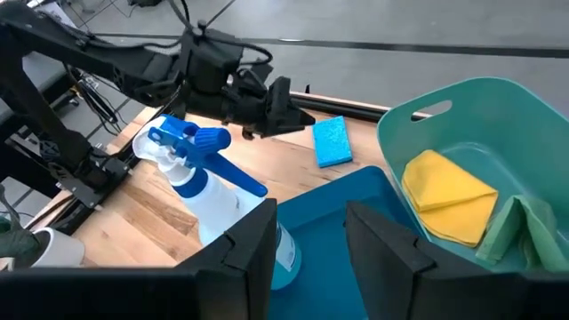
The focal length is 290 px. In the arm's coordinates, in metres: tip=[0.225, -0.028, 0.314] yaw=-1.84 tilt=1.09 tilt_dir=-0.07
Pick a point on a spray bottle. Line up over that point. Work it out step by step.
Spray bottle: pixel (174, 143)
Spot straight below the gripper: below the picture
Offset right in the picture ≈ -0.103 m
Offset up in the picture ≈ 0.085 m
Picture right, in the arm's axes = (cos(yaw), sin(yaw)) = (cos(-1.84), sin(-1.84)) = (-0.266, -0.964)
Picture up, in the arm's axes = (-sin(yaw), cos(yaw)) = (0.964, -0.266)
Move = offset right × picture right + offset up × picture up = -0.103 × (-0.266, -0.964) + 0.085 × (0.964, -0.266) = (0.109, 0.077) m
Target = tip + move = (0.225, -0.028) + (0.109, 0.077) = (0.334, 0.049) m
Length of the move = √(0.109² + 0.077²) = 0.133 m
Lined up to begin with (within 0.02 m)? 0.133 ≥ 0.02, so no
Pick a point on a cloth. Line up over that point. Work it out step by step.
Cloth: pixel (453, 199)
Spot straight below the gripper: below the picture
Offset right in the picture ≈ 0.126 m
Offset up in the picture ≈ 0.165 m
Picture right, in the arm's axes = (cos(yaw), sin(yaw)) = (cos(-1.84), sin(-1.84)) = (-0.266, -0.964)
Picture up, in the arm's axes = (-sin(yaw), cos(yaw)) = (0.964, -0.266)
Move = offset right × picture right + offset up × picture up = 0.126 × (-0.266, -0.964) + 0.165 × (0.964, -0.266) = (0.126, -0.165) m
Target = tip + move = (0.225, -0.028) + (0.126, -0.165) = (0.351, -0.193) m
Length of the move = √(0.126² + (-0.165)²) = 0.208 m
Lined up to begin with (within 0.02 m)? 0.208 ≥ 0.02, so no
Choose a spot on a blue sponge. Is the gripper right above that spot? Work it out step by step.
Blue sponge: pixel (332, 150)
Spot straight below the gripper: below the picture
Offset right in the picture ≈ -0.035 m
Offset up in the picture ≈ 0.300 m
Picture right, in the arm's axes = (cos(yaw), sin(yaw)) = (cos(-1.84), sin(-1.84)) = (-0.266, -0.964)
Picture up, in the arm's axes = (-sin(yaw), cos(yaw)) = (0.964, -0.266)
Move = offset right × picture right + offset up × picture up = -0.035 × (-0.266, -0.964) + 0.300 × (0.964, -0.266) = (0.299, -0.046) m
Target = tip + move = (0.225, -0.028) + (0.299, -0.046) = (0.524, -0.074) m
Length of the move = √(0.299² + (-0.046)²) = 0.303 m
Lined up (within 0.02 m)? 0.303 ≥ 0.02, so no
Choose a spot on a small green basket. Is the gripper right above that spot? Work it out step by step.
Small green basket: pixel (500, 132)
Spot straight below the gripper: below the picture
Offset right in the picture ≈ 0.210 m
Offset up in the picture ≈ 0.239 m
Picture right, in the arm's axes = (cos(yaw), sin(yaw)) = (cos(-1.84), sin(-1.84)) = (-0.266, -0.964)
Picture up, in the arm's axes = (-sin(yaw), cos(yaw)) = (0.964, -0.266)
Move = offset right × picture right + offset up × picture up = 0.210 × (-0.266, -0.964) + 0.239 × (0.964, -0.266) = (0.175, -0.266) m
Target = tip + move = (0.225, -0.028) + (0.175, -0.266) = (0.400, -0.294) m
Length of the move = √(0.175² + (-0.266)²) = 0.318 m
Lined up (within 0.02 m)? 0.318 ≥ 0.02, so no
